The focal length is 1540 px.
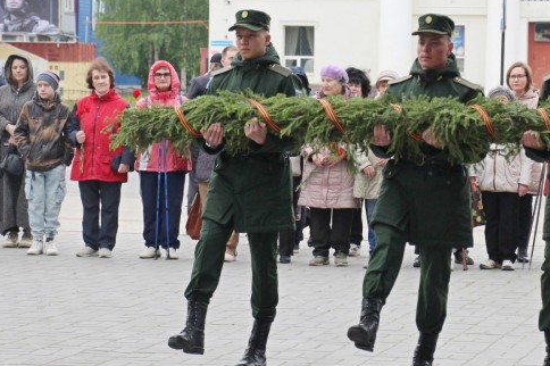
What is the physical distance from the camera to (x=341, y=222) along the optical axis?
15.0 meters

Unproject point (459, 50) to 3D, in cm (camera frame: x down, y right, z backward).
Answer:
(-473, 659, -5491)

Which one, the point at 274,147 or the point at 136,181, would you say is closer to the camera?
the point at 274,147

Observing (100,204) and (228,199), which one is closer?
(228,199)

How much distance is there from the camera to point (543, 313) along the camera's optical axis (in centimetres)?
814

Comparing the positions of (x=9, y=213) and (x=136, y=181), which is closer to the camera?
(x=9, y=213)

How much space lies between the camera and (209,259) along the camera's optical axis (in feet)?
28.4

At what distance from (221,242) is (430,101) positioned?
1.48 m

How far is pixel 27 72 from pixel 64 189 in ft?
4.66

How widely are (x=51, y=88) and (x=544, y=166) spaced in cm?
549

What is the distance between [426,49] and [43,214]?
7.76 meters

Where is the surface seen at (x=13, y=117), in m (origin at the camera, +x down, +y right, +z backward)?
(-0.67, -2.70, -16.05)

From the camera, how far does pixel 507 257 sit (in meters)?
14.5

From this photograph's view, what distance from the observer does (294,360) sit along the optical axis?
9206 mm

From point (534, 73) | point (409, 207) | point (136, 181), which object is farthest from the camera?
point (534, 73)

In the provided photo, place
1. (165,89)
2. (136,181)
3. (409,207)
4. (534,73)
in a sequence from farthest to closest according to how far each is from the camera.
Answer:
(534,73) > (136,181) > (165,89) > (409,207)

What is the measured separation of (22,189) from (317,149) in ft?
26.8

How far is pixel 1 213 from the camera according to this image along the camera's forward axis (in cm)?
1639

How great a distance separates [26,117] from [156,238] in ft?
5.77

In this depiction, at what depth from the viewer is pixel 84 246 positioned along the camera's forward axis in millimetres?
16203

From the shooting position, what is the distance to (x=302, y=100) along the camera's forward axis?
8.38 metres

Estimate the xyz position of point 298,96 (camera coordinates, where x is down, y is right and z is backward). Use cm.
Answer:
(-48, 13, -856)

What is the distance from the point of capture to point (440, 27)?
839 centimetres
